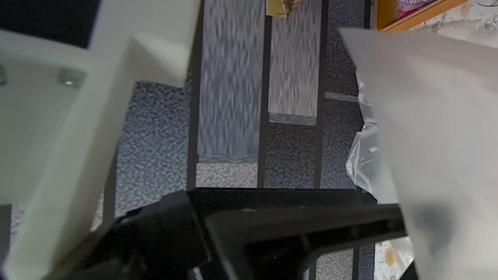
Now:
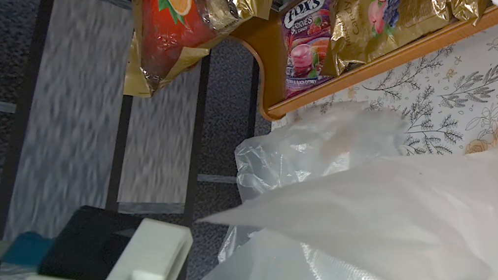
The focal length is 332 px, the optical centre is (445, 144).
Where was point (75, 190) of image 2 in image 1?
[239, 99]
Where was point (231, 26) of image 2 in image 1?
out of view
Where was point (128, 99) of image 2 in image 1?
[269, 20]
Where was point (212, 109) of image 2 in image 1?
[333, 31]
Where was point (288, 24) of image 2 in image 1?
out of view
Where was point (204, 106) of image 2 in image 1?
[326, 28]
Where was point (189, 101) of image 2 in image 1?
[314, 23]
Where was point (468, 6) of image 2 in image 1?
out of view
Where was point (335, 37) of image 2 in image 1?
out of view
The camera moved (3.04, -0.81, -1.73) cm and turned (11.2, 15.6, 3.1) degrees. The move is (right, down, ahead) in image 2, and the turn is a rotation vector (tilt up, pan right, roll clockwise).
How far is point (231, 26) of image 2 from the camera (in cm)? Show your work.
In image 1: out of view, so can't triangulate
Depth by eye ≈ 33.5 cm
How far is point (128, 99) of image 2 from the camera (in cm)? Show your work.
In image 1: (269, 20)
Lens distortion: small, but non-square pixels can throw off triangulation
Depth by eye ≈ 49.0 cm
